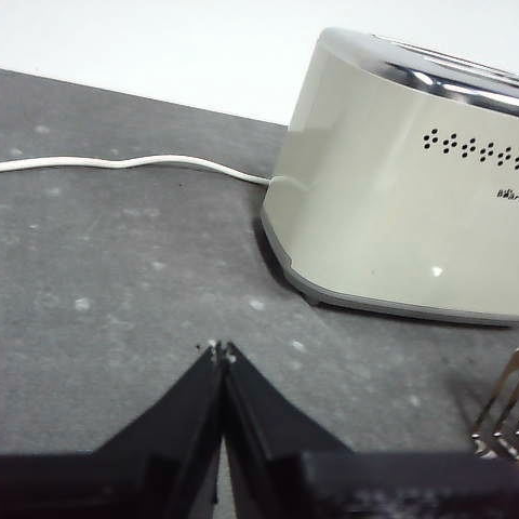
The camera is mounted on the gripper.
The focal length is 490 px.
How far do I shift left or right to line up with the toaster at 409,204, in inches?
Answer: 4.8 to the right
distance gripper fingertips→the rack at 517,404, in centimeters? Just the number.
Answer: 30.3
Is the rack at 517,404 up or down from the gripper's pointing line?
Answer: down
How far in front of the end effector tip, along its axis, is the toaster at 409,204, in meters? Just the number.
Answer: 0.196
